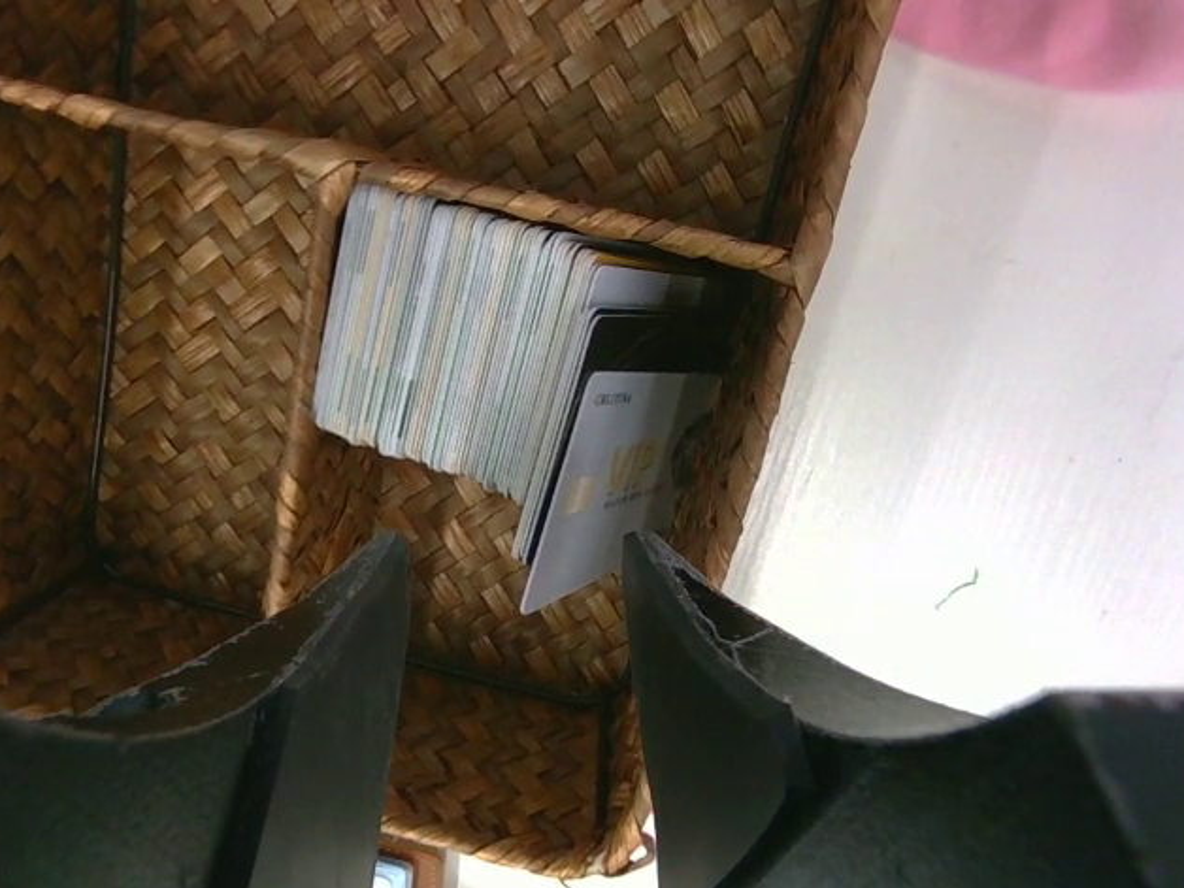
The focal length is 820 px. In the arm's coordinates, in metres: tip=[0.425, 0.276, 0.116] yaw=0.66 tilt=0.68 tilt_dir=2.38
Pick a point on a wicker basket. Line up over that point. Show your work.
Wicker basket: pixel (134, 494)
Spot straight below the gripper: (523, 520)
Gap right in the image ≈ -0.140 m
Gap up in the image ≈ -0.023 m, ignoring height (the point only appears above the landing spot because of the viewpoint)
Image right, in the arm's axes = (cos(yaw), sin(yaw)) = (cos(0.66), sin(0.66)) = (0.790, 0.613)
Image up, in the arm's axes = (-sin(yaw), cos(yaw)) = (-0.613, 0.790)
Move = gap right * image right + gap up * image up = -0.140 * (0.790, 0.613) + (-0.023) * (-0.613, 0.790) = (-0.097, -0.104) m
Goal = tip + move = (0.425, 0.276) + (-0.097, -0.104) = (0.328, 0.172) m
Distance to move = sqrt((-0.097)^2 + (-0.104)^2) = 0.142 m
Lined up before moving (within 0.02 m)? 0.142 >= 0.02, so no
